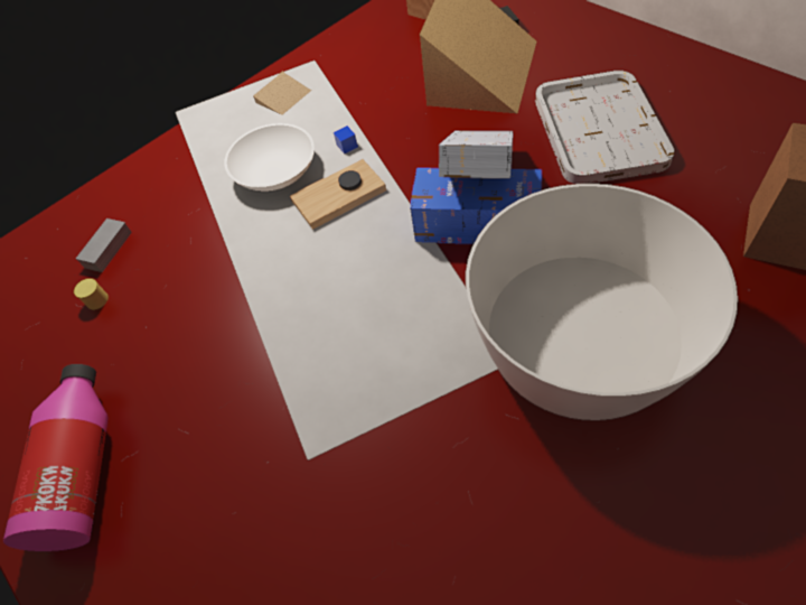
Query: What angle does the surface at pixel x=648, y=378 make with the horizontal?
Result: 0 deg
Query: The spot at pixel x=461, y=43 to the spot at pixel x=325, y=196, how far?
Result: 10.5 inches
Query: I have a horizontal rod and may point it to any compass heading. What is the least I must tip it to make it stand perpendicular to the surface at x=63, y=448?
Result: 58 deg
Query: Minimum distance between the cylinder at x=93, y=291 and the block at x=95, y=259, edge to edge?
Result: 1.1 inches
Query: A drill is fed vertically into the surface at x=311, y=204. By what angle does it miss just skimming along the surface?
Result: 90 deg
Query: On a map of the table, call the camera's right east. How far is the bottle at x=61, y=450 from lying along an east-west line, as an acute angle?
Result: 82 deg
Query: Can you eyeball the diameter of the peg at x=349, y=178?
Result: 1.1 inches
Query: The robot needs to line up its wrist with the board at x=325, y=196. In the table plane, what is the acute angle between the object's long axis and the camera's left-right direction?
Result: 32 deg
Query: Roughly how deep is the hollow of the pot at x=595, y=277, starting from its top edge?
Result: 3.4 inches
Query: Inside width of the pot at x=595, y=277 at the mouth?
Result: 8.5 inches
